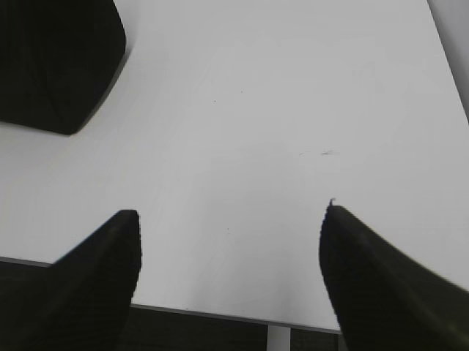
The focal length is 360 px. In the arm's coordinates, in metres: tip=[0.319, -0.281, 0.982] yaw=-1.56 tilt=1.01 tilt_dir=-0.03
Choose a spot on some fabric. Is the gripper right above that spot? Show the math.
Fabric: pixel (64, 47)
Going straight down, the gripper lands at: (215, 326)
Offset right in the picture ~ -0.136 m
Offset up in the picture ~ 0.214 m
Picture right, in the arm's axes = (cos(yaw), sin(yaw)) = (cos(-1.56), sin(-1.56)) = (0.011, -1.000)
Picture up, in the arm's axes = (-sin(yaw), cos(yaw)) = (1.000, 0.011)
Move = offset right * picture right + offset up * picture up = -0.136 * (0.011, -1.000) + 0.214 * (1.000, 0.011) = (0.213, 0.138) m
New position = tip + move = (0.319, -0.281) + (0.213, 0.138) = (0.532, -0.143) m
Distance to move = sqrt(0.213**2 + 0.138**2) = 0.254 m
Lined up (within 0.02 m)? 0.254 >= 0.02, so no
